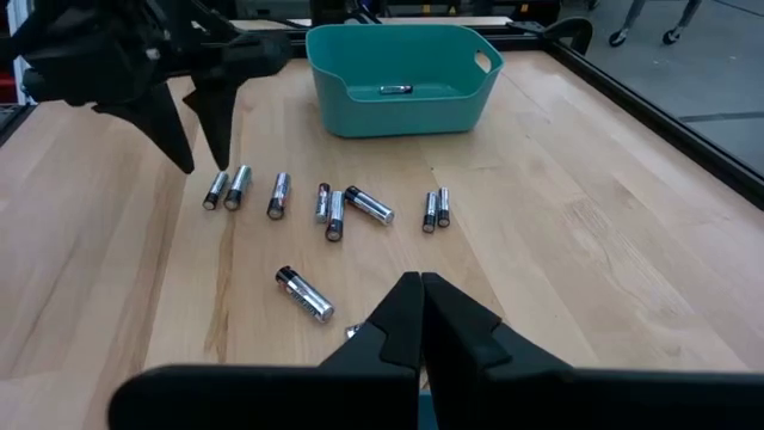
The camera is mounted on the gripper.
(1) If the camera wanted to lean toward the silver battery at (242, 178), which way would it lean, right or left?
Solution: Left
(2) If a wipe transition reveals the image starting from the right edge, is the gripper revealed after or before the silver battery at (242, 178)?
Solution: Before
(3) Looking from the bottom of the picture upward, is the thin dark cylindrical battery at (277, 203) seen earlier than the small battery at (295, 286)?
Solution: No
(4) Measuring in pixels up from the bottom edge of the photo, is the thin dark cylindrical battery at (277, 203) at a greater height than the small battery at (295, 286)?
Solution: Yes
